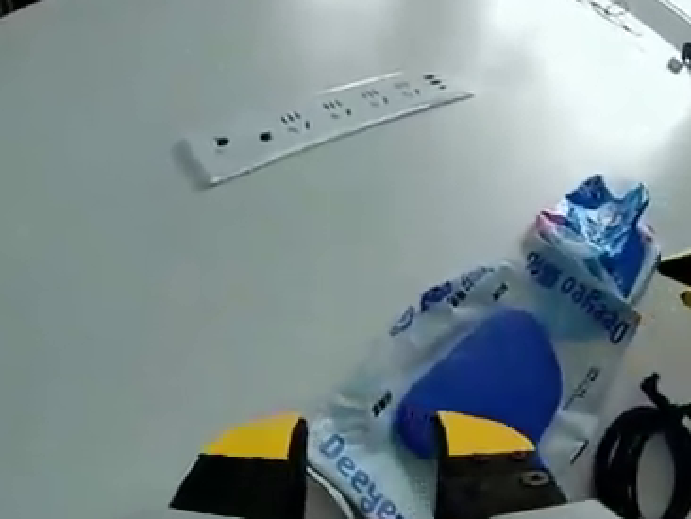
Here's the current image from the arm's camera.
Q: From where this photo was taken, how far away is pixel [554, 170]?
A: 33 centimetres
Q: What is the direct line distance between the flat white power strip at [321, 123] and pixel [423, 229]?
A: 12 centimetres
Q: Can you see whether pixel [423, 229] or the flat white power strip at [321, 123] is farther from the camera?
A: The flat white power strip at [321, 123]
Q: What's the distance between the smooth white table at [38, 284] and pixel [182, 308]?
A: 11 centimetres
